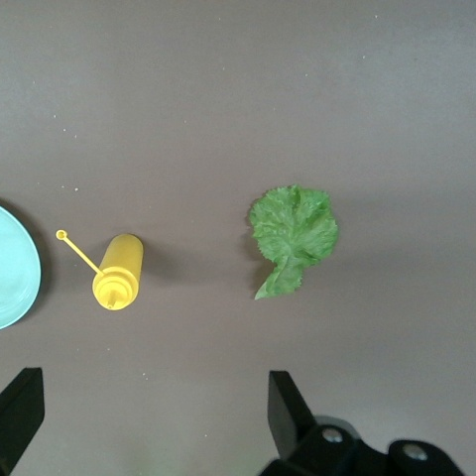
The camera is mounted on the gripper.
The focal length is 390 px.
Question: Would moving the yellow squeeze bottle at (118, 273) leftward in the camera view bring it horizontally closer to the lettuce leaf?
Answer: No.

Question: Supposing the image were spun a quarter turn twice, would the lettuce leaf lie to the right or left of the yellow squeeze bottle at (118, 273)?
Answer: Left.

